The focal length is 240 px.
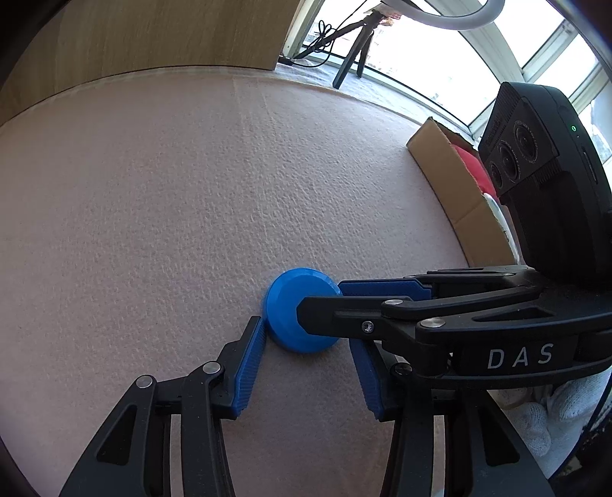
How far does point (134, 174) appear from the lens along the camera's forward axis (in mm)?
130

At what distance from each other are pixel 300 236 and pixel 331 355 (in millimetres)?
81

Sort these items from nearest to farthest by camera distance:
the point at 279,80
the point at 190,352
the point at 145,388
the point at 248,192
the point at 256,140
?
the point at 145,388
the point at 190,352
the point at 248,192
the point at 256,140
the point at 279,80

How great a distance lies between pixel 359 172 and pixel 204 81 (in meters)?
0.226

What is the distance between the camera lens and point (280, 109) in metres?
0.227

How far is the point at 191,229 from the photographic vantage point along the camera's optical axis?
5.22 inches

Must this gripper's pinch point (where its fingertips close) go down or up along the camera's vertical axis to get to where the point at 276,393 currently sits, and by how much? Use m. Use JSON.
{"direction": "down", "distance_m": 0.038}

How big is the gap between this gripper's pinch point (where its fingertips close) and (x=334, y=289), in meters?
0.024

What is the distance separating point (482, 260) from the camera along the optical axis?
0.717ft

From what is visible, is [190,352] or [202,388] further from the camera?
[190,352]

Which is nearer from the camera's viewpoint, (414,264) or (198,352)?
(198,352)

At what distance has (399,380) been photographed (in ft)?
0.220

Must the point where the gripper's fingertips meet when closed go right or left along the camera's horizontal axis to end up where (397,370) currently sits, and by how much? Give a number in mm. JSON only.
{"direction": "right", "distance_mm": 32}

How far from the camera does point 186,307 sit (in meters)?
0.114

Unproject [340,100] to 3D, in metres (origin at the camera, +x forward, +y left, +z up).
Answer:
(0.300, -0.052, 0.247)

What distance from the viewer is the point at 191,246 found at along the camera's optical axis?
0.422ft

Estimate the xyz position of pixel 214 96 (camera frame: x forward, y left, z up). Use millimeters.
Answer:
(200, 103, 183)

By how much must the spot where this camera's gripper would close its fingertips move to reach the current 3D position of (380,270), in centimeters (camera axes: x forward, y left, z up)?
(4.6, -5.7, 2.7)

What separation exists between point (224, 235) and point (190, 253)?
0.080 feet

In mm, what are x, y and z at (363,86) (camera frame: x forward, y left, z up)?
(399, -124, 377)

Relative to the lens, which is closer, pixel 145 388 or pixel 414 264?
pixel 145 388

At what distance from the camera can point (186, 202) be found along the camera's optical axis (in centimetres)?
13.9

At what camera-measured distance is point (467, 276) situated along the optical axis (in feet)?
0.361

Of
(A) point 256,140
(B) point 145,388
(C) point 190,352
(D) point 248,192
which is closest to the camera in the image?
(B) point 145,388

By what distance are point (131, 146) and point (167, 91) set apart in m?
0.108

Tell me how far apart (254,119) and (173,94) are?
0.351 feet

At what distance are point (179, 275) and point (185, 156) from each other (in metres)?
0.099
